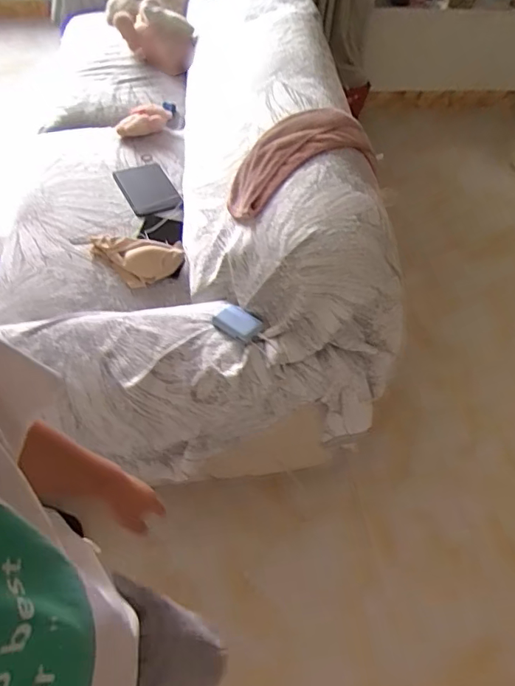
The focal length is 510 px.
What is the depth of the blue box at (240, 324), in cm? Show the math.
Edge pixels: (215, 314), (258, 338)
Physical span ≈ 11.7 cm
Apparent span = √((258 − 215)² + (338 − 314)²) = 49 px
Distance from the camera = focal length × physical span ÷ apparent span = 510 × 11.7 ÷ 49 = 121.8 cm
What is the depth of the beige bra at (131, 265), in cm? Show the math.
Edge pixels: (90, 252), (184, 261)
Physical span ≈ 27.8 cm
Apparent span = √((184 − 90)² + (261 − 252)²) = 94 px
Distance from the camera = focal length × physical span ÷ apparent span = 510 × 27.8 ÷ 94 = 150.8 cm
